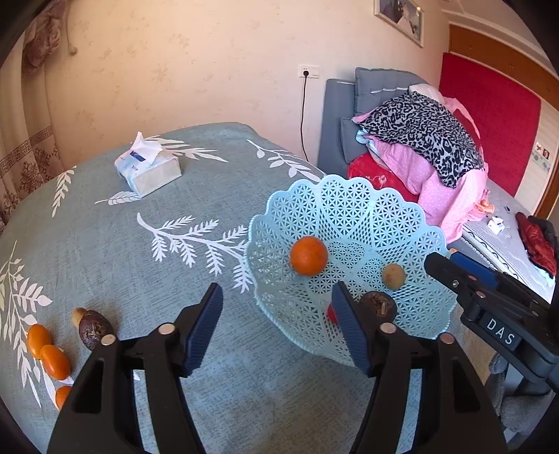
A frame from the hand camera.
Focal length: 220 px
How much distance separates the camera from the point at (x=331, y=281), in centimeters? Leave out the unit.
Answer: 21.5
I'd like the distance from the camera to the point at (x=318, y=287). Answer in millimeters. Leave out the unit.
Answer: 212
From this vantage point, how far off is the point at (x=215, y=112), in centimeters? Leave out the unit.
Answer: 101.9
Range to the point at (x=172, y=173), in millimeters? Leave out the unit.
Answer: 334
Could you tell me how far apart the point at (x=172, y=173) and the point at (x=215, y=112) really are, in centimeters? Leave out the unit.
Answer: 88.9
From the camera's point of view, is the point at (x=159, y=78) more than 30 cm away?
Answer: Yes.
